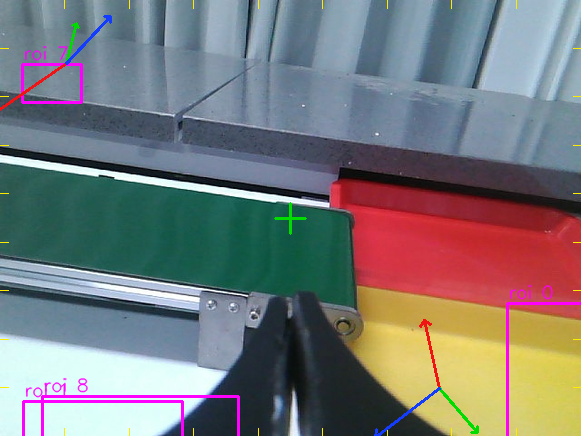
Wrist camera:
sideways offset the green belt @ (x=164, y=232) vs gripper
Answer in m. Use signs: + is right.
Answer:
-0.106
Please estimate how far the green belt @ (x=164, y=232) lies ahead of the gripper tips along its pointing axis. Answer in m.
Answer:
0.239
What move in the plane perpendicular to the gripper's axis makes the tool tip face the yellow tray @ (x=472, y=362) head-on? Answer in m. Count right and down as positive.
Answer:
+0.147, +0.177
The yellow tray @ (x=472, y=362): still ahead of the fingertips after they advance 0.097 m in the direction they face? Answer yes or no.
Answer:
Yes
